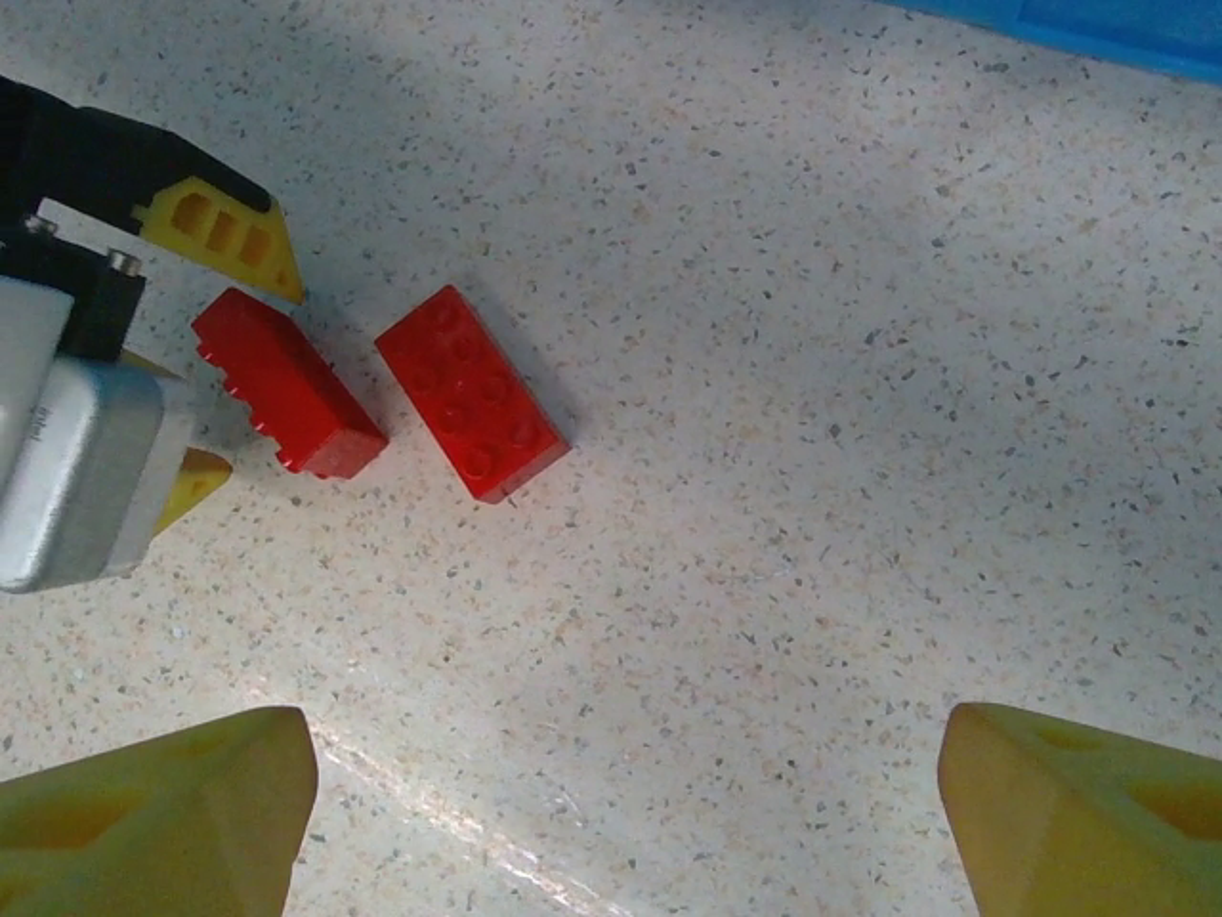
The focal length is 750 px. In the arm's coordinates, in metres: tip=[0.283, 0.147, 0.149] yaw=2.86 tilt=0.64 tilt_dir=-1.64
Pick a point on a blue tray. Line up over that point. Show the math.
Blue tray: at (1173, 37)
Where the gripper would land: (693, 654)
Error right in the image: about 0.133 m
Error up in the image: about 0.163 m
Image right, in the arm's axes = (cos(yaw), sin(yaw)) = (cos(2.86), sin(2.86)) = (-0.961, 0.278)
Image up, in the arm's axes = (-sin(yaw), cos(yaw)) = (-0.278, -0.961)
Move = error right * image right + error up * image up = 0.133 * (-0.961, 0.278) + 0.163 * (-0.278, -0.961) = (-0.173, -0.120) m
New position = tip + move = (0.283, 0.147) + (-0.173, -0.120) = (0.110, 0.027) m
Length of the move = sqrt((-0.173)^2 + (-0.120)^2) = 0.211 m
Lined up before moving (within 0.02 m)? 0.211 >= 0.02, so no
